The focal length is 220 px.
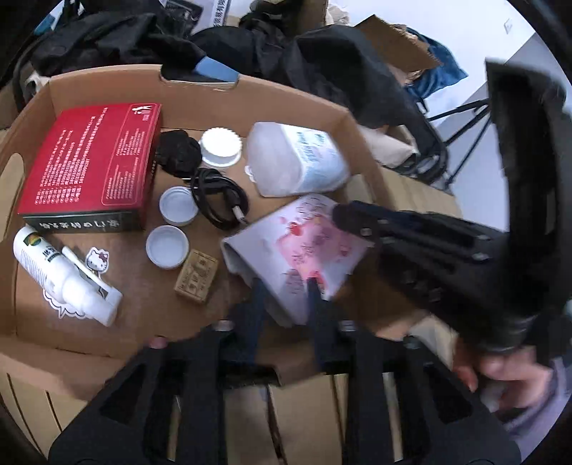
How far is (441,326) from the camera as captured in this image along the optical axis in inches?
9.45

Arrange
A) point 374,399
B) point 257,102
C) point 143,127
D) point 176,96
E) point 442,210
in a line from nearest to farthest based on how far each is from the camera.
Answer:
point 374,399 < point 143,127 < point 176,96 < point 257,102 < point 442,210

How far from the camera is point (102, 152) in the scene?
0.10m

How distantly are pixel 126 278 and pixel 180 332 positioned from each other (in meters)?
0.05

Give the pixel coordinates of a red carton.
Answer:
[93, 165]

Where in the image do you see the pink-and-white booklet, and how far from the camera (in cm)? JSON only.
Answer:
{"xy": [296, 246], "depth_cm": 14.8}

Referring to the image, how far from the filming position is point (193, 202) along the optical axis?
0.15 meters

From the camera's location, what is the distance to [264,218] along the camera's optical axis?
0.512ft

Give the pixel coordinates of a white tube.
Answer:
(64,275)

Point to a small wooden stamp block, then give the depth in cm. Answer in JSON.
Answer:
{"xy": [196, 275], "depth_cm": 13.0}

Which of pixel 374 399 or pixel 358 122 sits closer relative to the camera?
pixel 374 399

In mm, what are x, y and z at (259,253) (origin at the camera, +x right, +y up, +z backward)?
(-15, -16, -135)

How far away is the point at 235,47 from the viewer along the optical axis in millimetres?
325

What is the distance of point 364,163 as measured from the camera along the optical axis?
185 millimetres

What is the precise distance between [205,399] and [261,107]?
208 mm

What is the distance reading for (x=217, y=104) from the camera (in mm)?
167

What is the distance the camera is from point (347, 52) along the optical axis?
185 millimetres

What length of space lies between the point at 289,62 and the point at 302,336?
279mm

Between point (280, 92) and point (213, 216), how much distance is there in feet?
0.41

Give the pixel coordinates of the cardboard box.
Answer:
(107,77)

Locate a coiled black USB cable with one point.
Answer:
[218, 200]

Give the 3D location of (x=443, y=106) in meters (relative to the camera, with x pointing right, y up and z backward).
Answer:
(0.816, 0.622, -0.781)

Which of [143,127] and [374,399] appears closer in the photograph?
[374,399]
